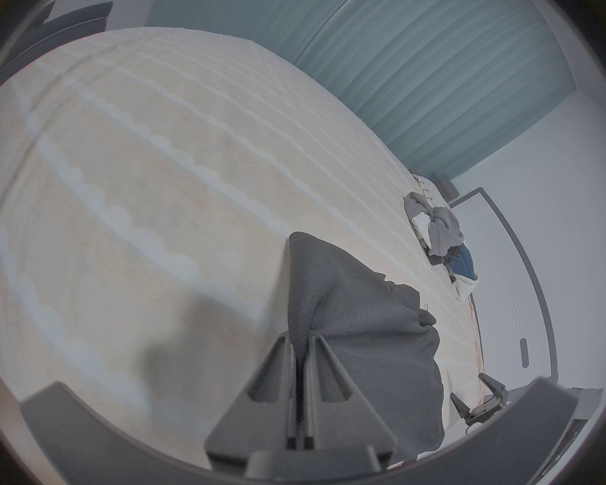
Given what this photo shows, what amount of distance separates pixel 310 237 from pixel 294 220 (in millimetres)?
34

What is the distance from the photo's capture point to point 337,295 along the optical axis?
127mm

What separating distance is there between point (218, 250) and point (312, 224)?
101 mm

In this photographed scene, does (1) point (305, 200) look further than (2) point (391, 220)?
No

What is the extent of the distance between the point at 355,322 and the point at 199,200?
0.510ft

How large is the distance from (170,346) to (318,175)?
0.245 meters

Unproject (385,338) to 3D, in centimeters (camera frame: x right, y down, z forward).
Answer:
(8.5, 9.7, 15.4)

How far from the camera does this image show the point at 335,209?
0.225 metres

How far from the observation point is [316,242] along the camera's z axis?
13.8cm

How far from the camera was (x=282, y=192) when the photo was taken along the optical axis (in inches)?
7.01

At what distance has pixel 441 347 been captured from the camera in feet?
0.915

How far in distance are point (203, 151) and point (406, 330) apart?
0.292m

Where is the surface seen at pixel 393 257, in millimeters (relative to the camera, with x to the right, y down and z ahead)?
(154, 25, 276)

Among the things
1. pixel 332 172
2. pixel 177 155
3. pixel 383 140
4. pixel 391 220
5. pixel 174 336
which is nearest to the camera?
pixel 174 336

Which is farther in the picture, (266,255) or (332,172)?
(332,172)

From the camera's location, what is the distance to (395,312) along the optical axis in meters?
0.164

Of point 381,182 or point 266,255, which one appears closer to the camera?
point 266,255

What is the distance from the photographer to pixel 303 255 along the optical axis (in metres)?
0.128

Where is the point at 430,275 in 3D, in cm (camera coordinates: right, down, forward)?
(33.6, 8.5, 39.1)

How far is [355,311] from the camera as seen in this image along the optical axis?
0.437ft

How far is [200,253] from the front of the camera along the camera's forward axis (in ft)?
0.342

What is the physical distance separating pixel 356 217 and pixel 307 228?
111 mm

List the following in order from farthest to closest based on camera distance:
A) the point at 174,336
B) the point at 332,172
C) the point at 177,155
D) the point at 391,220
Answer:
the point at 391,220, the point at 332,172, the point at 177,155, the point at 174,336
